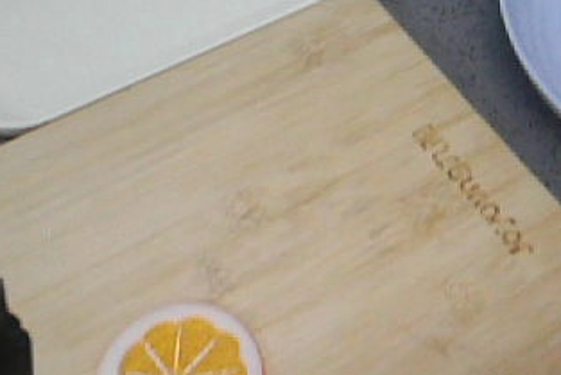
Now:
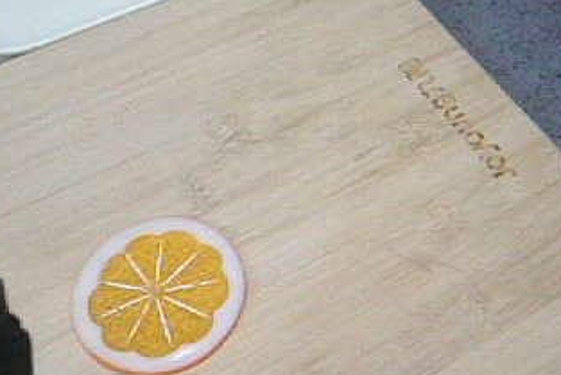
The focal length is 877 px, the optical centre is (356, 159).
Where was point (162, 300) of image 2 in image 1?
out of view
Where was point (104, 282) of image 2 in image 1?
[124, 373]
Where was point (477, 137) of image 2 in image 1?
[493, 210]
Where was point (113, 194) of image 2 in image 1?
[131, 277]
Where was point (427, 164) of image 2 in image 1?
[441, 239]
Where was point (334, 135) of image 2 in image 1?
[348, 209]
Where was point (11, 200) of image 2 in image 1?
[30, 285]
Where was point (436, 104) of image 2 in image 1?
[451, 175]
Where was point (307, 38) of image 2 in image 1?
[318, 104]
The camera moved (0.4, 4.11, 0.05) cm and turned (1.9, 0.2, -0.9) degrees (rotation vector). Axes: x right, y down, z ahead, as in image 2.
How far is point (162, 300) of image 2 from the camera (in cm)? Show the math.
Same point in image 1: out of view, so can't triangulate
Depth: about 29.7 cm
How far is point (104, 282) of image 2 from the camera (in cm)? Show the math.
Same point in image 1: (124, 373)
Lens distortion: small
Without the rotation = (124, 373) rotated by (-1.9, -0.2, 0.9) degrees = (115, 401)
Parallax in y = 401 - 282 = 119 px
Pixels from centre = 401 - 159 = 242 px
Depth = (focal length * move down - pixels from centre * move ahead) / parallax = (877 * 4.11 - 242 * 0.05) / 119 = (3604.47 - 12.1) / 119 = 3592.37 / 119 = 30.2 cm
